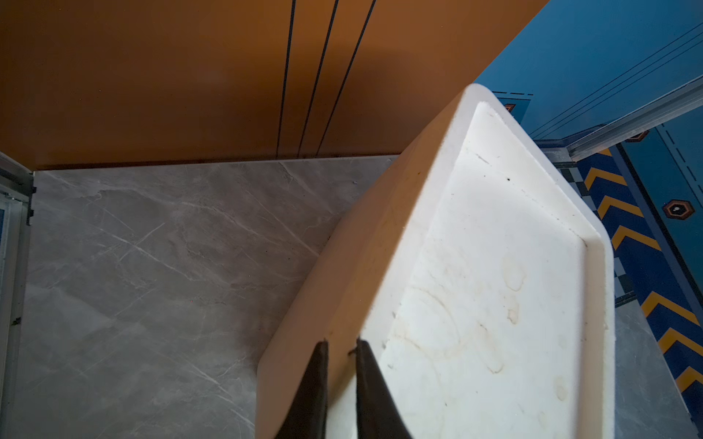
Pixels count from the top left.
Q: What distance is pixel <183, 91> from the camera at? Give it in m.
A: 0.269
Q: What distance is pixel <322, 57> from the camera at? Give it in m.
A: 0.271
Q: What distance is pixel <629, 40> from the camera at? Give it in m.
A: 0.376
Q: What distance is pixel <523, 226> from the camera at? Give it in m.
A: 0.202
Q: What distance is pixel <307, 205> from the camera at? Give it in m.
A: 0.412
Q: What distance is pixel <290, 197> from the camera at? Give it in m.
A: 0.406
